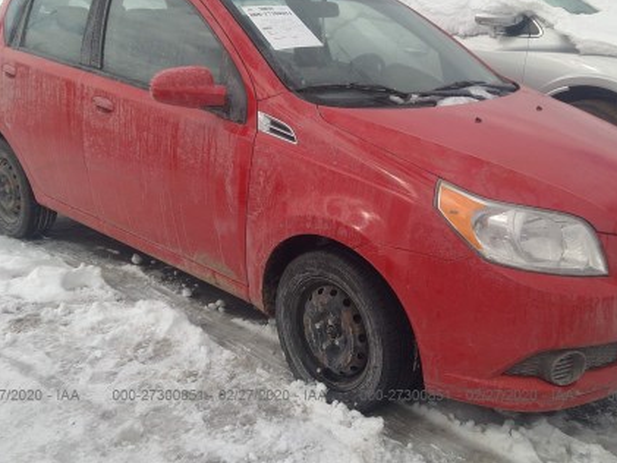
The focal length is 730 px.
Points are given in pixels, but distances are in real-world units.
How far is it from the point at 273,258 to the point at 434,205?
2.66 feet

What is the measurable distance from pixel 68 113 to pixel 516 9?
350cm

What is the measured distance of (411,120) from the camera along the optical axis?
277 centimetres

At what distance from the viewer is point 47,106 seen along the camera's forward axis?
158 inches

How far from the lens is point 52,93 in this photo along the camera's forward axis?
3.98 m

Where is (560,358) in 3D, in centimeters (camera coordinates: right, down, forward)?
(83, 42, 238)

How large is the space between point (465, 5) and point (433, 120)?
3.70 m

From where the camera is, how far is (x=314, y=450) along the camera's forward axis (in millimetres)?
2591

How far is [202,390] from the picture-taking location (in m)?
2.98

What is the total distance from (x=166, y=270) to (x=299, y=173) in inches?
65.6

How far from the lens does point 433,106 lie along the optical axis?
3.00 meters

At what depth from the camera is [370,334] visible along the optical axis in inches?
104

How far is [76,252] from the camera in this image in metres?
4.47

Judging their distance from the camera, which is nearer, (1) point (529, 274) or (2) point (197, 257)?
(1) point (529, 274)

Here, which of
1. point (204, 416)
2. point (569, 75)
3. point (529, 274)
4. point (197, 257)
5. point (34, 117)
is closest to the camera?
point (529, 274)

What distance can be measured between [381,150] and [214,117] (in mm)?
848

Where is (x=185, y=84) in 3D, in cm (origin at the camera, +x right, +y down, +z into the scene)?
(-49, -59, 294)

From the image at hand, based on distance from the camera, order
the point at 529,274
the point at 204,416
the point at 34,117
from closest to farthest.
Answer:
the point at 529,274
the point at 204,416
the point at 34,117

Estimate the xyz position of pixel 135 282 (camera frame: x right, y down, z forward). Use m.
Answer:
(-0.93, 0.27, 4.01)

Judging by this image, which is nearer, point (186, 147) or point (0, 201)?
point (186, 147)

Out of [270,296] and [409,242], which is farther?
[270,296]

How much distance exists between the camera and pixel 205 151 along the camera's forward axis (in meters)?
3.12

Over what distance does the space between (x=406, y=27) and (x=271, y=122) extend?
128 centimetres
